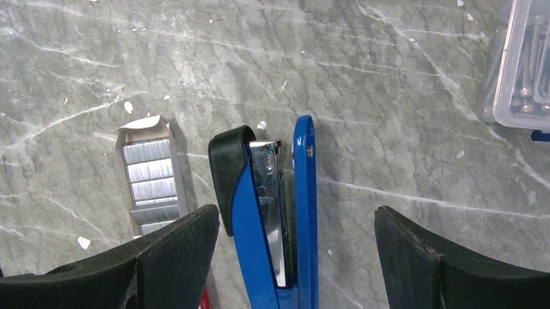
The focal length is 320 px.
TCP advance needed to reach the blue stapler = 0.9 cm
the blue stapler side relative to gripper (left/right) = left
